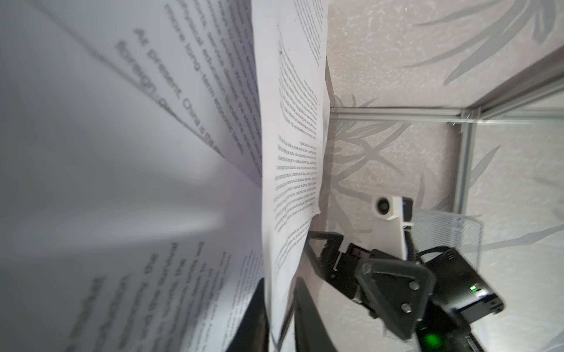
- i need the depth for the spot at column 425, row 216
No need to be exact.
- approx. 0.60 metres
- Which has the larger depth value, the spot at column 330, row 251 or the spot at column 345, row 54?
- the spot at column 345, row 54
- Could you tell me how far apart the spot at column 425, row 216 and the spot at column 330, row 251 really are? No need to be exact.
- approx. 0.48 metres
